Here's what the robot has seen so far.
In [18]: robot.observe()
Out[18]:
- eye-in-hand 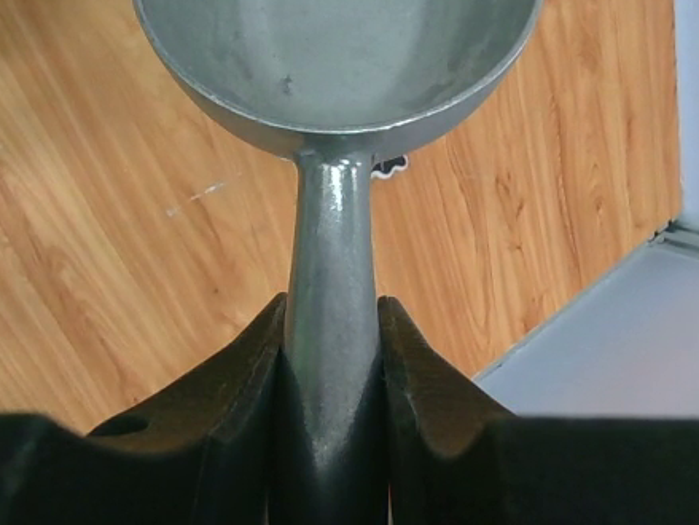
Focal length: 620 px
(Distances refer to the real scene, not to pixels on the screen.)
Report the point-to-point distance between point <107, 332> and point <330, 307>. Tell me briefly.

~12.7 inches

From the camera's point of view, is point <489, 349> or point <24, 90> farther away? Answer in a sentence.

Point <489, 349>, it's more distant.

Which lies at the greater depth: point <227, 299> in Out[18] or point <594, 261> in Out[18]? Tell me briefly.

point <594, 261> in Out[18]

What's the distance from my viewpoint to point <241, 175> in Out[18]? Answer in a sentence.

I'd estimate 16.2 inches.

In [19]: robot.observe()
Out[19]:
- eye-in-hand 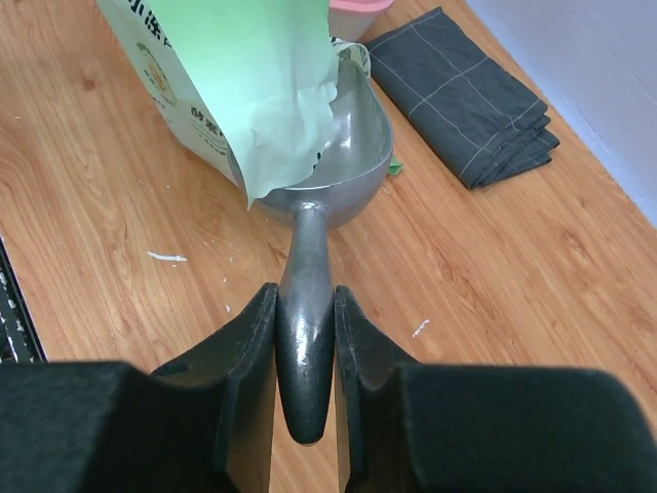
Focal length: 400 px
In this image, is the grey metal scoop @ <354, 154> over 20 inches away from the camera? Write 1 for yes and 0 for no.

0

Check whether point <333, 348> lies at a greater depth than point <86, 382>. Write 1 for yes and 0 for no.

1

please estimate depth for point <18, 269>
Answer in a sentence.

It's about 12.6 inches away.

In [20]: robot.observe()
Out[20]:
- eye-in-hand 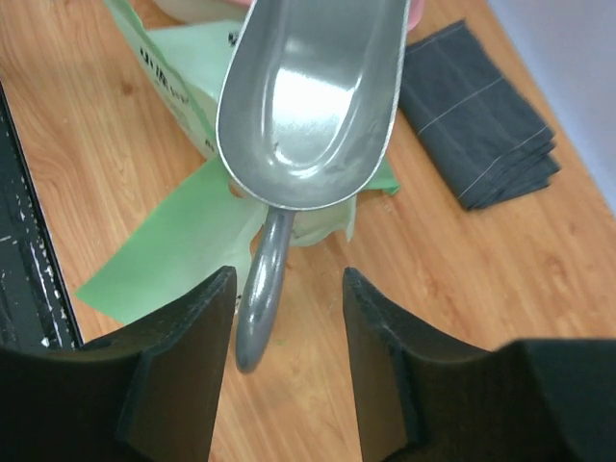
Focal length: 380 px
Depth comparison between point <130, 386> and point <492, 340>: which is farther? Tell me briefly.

Point <492, 340>, I'd say.

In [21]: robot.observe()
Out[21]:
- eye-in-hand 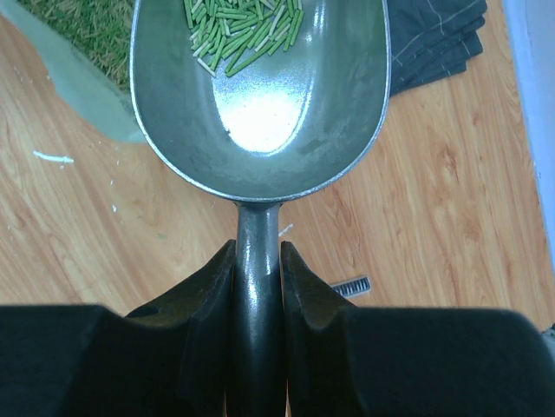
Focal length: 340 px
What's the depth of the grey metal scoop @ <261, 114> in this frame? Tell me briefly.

Somewhere near 5.4 inches.

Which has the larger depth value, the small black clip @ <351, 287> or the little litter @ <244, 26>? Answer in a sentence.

I think the small black clip.

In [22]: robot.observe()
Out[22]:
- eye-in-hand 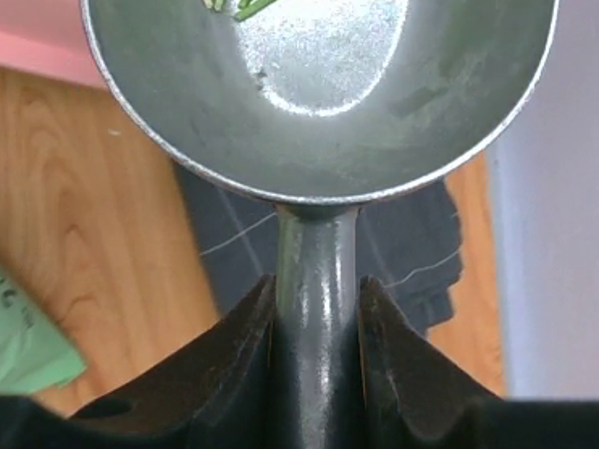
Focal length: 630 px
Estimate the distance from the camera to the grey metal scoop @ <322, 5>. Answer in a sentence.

That's 5.4 inches.

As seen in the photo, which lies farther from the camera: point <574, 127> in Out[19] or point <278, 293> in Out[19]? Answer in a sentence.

Point <574, 127> in Out[19] is the more distant one.

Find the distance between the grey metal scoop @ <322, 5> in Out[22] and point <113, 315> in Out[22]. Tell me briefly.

About 10.9 inches apart.

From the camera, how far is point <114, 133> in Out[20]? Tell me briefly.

15.7 inches or so.

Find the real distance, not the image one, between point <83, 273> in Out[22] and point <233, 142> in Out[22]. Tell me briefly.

About 10.4 inches, straight-line.

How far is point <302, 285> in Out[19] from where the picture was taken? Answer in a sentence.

Its depth is about 5.1 inches.

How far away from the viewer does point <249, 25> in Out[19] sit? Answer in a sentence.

Its depth is about 5.6 inches.

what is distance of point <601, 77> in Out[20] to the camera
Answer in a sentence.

Point <601, 77> in Out[20] sits about 21.1 inches away.

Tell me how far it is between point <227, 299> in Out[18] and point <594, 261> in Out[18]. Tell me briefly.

About 16.7 inches.

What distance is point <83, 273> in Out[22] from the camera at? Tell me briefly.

14.1 inches from the camera.

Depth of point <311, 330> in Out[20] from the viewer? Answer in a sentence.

The depth is 15.5 inches.

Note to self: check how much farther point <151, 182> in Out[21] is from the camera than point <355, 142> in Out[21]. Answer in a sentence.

The gap is 9.2 inches.

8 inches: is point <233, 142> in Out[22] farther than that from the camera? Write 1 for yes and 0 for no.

0

